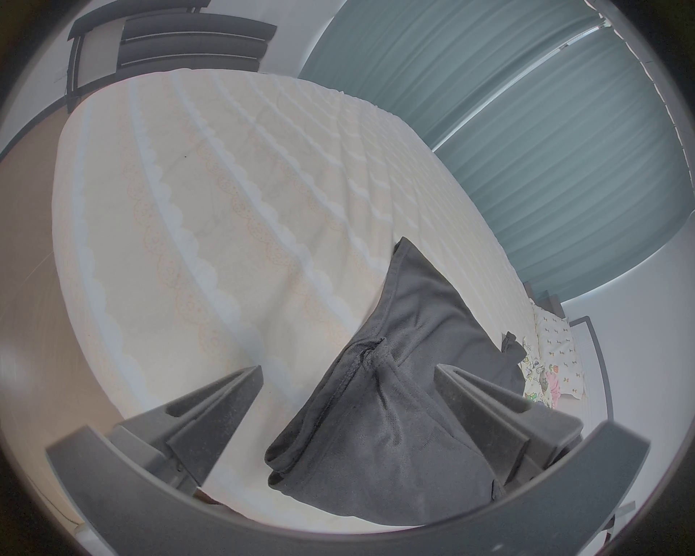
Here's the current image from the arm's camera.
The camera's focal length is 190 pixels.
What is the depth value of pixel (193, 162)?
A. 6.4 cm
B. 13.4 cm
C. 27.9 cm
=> B. 13.4 cm
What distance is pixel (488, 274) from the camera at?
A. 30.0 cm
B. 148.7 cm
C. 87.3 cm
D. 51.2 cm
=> D. 51.2 cm
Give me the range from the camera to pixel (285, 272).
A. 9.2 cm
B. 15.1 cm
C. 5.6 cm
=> B. 15.1 cm
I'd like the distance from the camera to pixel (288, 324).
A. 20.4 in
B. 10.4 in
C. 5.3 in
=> C. 5.3 in
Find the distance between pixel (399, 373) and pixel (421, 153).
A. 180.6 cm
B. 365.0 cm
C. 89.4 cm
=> C. 89.4 cm
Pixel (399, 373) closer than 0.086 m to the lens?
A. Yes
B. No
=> B. No
